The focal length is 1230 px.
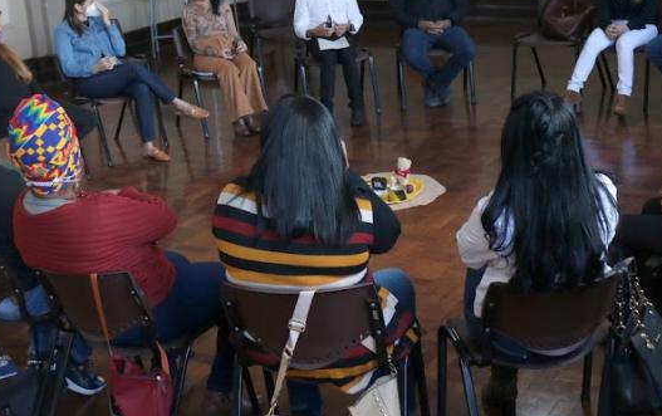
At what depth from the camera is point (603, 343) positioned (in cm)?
419

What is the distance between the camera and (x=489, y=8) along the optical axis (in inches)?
432

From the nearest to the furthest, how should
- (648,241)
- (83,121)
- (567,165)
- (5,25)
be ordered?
(567,165), (648,241), (83,121), (5,25)

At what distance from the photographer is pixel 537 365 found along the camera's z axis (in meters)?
3.49

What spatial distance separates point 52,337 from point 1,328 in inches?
41.4

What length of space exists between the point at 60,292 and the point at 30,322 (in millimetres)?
440

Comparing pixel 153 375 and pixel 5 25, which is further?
pixel 5 25

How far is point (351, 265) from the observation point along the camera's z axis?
3.35 meters

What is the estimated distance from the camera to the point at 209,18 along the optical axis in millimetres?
7853

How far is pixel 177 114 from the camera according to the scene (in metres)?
8.29

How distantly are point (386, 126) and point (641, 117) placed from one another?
157 centimetres

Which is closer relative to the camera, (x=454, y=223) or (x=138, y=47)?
(x=454, y=223)

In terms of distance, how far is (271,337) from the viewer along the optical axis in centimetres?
340

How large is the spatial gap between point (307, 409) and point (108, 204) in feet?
2.90

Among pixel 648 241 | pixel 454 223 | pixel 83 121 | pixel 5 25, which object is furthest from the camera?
pixel 5 25

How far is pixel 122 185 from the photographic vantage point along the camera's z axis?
270 inches

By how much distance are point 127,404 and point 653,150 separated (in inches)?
152

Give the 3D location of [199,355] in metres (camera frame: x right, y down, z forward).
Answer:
(-0.49, 0.55, 4.63)

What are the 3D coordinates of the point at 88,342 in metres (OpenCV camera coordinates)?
(-0.75, 0.42, 3.84)

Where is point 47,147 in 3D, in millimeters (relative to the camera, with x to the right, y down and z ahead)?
(-857, -183, 3731)

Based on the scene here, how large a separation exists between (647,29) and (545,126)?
4.58 m

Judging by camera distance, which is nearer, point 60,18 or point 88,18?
point 88,18

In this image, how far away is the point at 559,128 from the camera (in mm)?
3251
